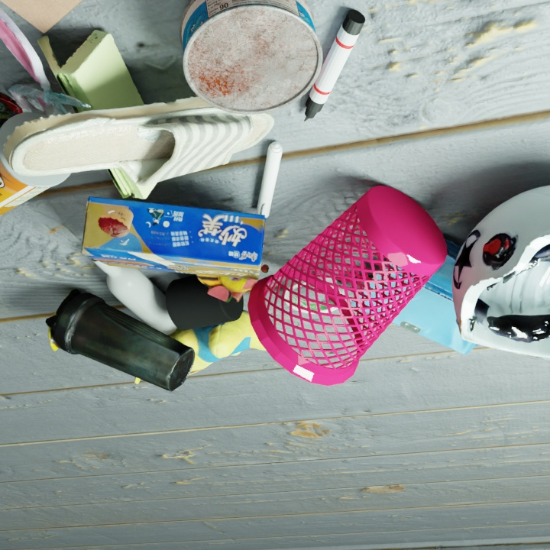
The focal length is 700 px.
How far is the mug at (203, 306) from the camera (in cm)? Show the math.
Edges: (165, 302), (243, 303)
Real size across the view: about 11.8 cm
Apparent size = sqrt((243 - 165)^2 + (303 - 302)^2) = 78 px
Depth = focal length * real size / apparent size = 700 * 11.8 / 78 = 105.9 cm
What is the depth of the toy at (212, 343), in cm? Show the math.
Edges: (173, 338), (248, 313)
Real size across the view: about 12.9 cm
Apparent size = sqrt((248 - 173)^2 + (338 - 313)^2) = 79 px
Depth = focal length * real size / apparent size = 700 * 12.9 / 79 = 114.3 cm
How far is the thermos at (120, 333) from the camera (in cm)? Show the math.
Edges: (47, 318), (189, 371)
Real size across the view: about 22.8 cm
Apparent size = sqrt((189 - 47)^2 + (371 - 318)^2) = 152 px
Depth = focal length * real size / apparent size = 700 * 22.8 / 152 = 105.0 cm
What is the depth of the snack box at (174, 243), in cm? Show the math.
Edges: (84, 229), (262, 249)
Real size across the view: about 22.5 cm
Apparent size = sqrt((262 - 84)^2 + (249 - 229)^2) = 179 px
Depth = focal length * real size / apparent size = 700 * 22.5 / 179 = 88.0 cm
